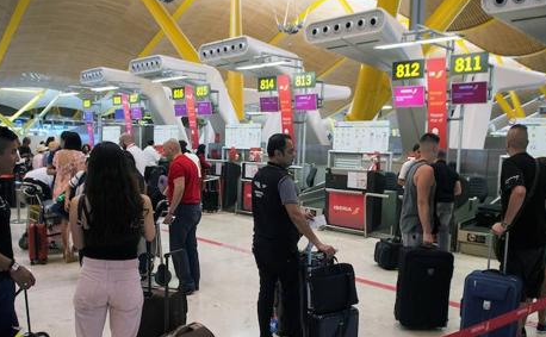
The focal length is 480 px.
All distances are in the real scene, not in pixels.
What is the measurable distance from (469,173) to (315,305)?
754 cm

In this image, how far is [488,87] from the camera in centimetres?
856

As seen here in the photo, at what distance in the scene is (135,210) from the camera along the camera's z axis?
86.9 inches

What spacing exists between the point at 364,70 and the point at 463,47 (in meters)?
21.5

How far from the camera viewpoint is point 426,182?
4141mm

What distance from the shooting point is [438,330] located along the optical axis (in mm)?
4074

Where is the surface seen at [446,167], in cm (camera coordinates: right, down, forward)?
(161, -1, 445)

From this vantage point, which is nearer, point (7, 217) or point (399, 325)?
point (7, 217)

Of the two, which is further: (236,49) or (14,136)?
(236,49)

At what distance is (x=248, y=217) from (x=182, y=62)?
19.9 feet

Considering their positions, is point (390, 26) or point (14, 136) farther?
point (390, 26)

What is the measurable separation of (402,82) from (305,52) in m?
26.7

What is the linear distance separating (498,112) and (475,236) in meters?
50.2

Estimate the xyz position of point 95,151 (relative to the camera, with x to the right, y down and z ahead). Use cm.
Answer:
(-82, -8, 221)

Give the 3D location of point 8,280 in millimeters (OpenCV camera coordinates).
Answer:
(-1335, 567, 2373)

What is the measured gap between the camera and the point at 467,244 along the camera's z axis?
7257mm

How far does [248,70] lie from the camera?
41.3 feet

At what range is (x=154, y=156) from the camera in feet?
30.2

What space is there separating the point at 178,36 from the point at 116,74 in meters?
3.90

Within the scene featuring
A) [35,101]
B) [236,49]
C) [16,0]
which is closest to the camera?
[236,49]

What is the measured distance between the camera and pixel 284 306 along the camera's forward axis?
339 centimetres

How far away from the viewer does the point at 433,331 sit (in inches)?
159

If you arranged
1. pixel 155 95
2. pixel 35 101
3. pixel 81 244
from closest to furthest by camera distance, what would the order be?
pixel 81 244 < pixel 155 95 < pixel 35 101
